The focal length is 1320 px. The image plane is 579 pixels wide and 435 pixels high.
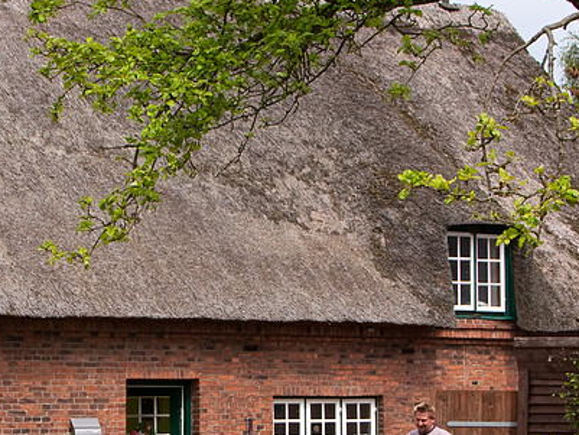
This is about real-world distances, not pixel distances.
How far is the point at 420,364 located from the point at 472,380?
32.2 inches

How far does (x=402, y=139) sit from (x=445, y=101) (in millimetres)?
1757

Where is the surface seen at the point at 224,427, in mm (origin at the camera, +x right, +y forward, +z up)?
(-789, 16018, -2562)

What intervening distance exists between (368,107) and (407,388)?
4.64 m

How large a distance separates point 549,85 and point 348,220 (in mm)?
8968

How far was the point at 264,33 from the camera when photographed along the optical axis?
10.6 m

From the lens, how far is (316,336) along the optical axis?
1677 cm

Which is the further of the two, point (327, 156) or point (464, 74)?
point (464, 74)

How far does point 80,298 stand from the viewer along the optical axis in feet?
47.4

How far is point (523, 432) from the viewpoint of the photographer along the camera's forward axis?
1438cm

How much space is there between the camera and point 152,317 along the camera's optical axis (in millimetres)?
14854

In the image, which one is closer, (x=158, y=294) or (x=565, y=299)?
(x=158, y=294)

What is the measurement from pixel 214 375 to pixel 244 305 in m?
1.00

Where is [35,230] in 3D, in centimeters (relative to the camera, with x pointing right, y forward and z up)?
(-291, 1491, -14)

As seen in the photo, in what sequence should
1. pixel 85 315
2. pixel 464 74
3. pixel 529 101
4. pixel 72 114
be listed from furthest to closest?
pixel 464 74 → pixel 72 114 → pixel 85 315 → pixel 529 101

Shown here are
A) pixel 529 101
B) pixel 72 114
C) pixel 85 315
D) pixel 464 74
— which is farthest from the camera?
pixel 464 74

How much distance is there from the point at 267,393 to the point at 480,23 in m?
9.59

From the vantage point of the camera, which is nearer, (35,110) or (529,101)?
(529,101)

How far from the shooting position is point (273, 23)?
10.6 meters

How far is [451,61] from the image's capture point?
22468mm

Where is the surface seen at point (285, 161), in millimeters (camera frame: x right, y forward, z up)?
(-68, 18382, 774)

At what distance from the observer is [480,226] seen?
18.4m

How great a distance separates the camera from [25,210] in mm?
15086
